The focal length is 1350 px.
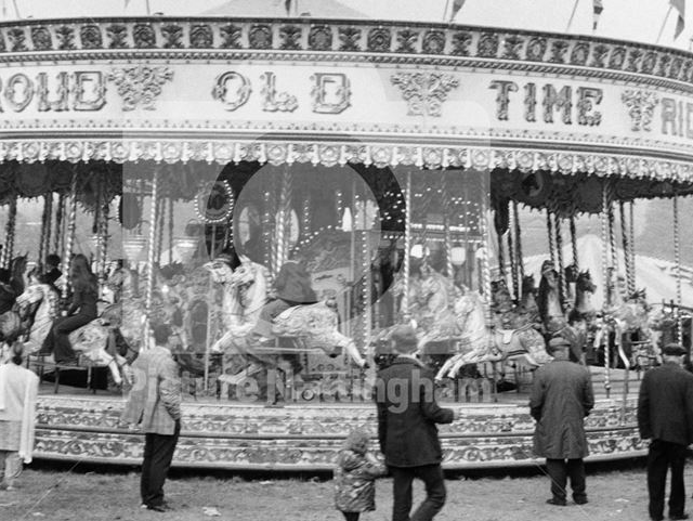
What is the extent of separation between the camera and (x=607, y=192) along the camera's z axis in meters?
17.3

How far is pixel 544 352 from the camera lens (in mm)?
16228

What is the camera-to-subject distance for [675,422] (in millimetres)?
11705

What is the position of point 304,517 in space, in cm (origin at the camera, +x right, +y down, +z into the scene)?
(-36, 222, 1170)

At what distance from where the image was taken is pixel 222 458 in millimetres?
13839

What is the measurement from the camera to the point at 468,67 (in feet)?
48.5

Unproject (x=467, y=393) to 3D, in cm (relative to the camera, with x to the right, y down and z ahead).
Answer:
(139, 154, 1563)

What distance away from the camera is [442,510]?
12242 mm

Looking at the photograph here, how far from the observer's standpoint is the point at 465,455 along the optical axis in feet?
46.6

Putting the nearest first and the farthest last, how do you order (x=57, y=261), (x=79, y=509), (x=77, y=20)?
(x=79, y=509) → (x=77, y=20) → (x=57, y=261)

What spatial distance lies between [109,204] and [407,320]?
223 inches

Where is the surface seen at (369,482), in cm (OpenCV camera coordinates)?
(16, 157, 959)

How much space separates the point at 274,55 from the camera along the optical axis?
1437cm

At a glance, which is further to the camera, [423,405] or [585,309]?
[585,309]

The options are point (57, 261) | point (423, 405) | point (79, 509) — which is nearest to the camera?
point (423, 405)

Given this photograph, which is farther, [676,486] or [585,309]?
[585,309]

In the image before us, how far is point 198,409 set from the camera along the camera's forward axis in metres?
14.2

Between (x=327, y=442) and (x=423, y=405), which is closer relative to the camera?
(x=423, y=405)

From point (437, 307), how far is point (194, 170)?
14.2 ft

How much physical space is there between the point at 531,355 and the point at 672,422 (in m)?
4.49

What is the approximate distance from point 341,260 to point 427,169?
187 centimetres

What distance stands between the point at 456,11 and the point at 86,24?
4670 mm

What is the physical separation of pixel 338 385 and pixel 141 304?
96.5 inches
